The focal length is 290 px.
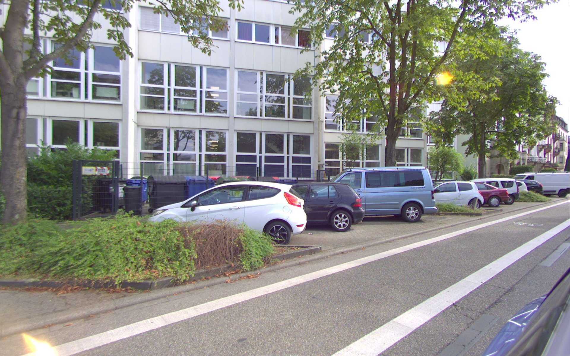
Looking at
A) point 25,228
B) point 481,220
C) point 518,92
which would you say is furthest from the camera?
point 518,92

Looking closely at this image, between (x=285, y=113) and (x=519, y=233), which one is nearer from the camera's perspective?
(x=519, y=233)

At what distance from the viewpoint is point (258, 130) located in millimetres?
18478

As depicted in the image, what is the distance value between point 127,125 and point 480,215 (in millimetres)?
16795

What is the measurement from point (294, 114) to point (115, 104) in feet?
37.0

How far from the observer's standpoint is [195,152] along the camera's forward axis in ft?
57.8

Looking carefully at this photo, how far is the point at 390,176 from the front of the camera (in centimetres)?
1058

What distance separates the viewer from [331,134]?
2360 centimetres

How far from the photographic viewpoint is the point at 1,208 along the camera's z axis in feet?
17.3

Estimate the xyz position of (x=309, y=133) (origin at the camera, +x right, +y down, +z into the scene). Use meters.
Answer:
(1.87, -2.56, 19.25)

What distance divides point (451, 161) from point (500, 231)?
2376cm

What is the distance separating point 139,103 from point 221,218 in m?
13.3

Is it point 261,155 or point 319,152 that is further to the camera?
point 319,152

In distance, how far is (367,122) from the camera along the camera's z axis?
85.3ft

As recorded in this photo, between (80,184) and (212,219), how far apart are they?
5634mm

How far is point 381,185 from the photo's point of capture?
10618mm

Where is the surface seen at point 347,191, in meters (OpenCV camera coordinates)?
(1.95, 0.49, 8.71)

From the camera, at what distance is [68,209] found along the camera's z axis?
9.34m

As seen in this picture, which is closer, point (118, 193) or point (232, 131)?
point (118, 193)

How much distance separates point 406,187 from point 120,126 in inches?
546

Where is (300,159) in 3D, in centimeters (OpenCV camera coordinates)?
(127, -95, 1916)

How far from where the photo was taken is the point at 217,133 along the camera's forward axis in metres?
19.9

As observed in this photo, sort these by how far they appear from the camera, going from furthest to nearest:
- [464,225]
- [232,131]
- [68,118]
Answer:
1. [232,131]
2. [68,118]
3. [464,225]
